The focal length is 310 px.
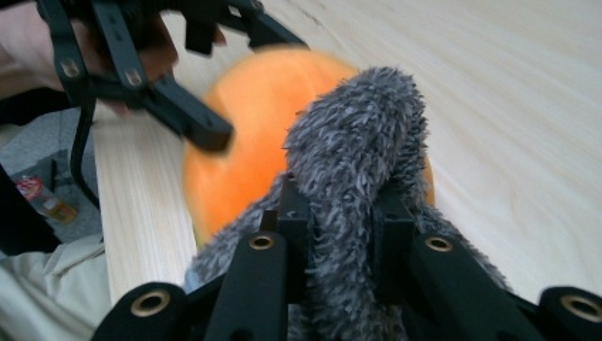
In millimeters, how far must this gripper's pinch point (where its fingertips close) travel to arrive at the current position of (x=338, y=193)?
35

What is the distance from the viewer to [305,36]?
34.3cm

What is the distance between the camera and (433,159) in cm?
21.9

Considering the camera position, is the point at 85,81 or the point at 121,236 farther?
the point at 121,236

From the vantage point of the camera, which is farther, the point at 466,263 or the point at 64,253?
the point at 64,253

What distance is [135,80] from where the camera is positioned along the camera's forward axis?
13.4 cm

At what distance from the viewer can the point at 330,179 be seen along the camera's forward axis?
0.08 metres

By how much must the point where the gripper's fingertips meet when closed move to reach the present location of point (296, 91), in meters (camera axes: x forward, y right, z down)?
(0.001, -0.011, -0.035)

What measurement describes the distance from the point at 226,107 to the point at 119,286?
146mm

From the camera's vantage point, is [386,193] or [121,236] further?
[121,236]

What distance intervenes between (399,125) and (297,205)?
34 mm

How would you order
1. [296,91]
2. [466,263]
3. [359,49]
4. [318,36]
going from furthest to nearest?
[318,36], [359,49], [296,91], [466,263]

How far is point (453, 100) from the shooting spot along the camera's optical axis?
0.25 meters

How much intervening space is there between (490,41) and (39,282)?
0.50m

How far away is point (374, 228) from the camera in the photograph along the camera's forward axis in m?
0.08

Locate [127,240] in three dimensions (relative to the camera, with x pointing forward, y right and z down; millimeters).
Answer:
(211, -119, 49)

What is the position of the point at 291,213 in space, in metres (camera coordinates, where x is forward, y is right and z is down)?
(0.074, -0.002, 0.010)

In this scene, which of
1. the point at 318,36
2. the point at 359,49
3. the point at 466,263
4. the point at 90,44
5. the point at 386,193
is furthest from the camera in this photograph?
the point at 318,36

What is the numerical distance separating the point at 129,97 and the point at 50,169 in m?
1.50

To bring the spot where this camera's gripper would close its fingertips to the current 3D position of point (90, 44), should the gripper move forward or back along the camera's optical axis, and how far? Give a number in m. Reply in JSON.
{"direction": "forward", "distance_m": 0.031}

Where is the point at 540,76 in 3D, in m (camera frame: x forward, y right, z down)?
(0.255, 0.200, -0.079)

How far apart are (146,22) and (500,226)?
9.51 inches

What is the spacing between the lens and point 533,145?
0.706 ft

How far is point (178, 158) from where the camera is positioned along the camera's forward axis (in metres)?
0.25

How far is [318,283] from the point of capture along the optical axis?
0.07m

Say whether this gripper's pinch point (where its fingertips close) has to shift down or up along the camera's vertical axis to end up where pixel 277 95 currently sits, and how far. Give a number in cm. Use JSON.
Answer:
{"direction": "up", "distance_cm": 3.4}

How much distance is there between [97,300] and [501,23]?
0.48 m
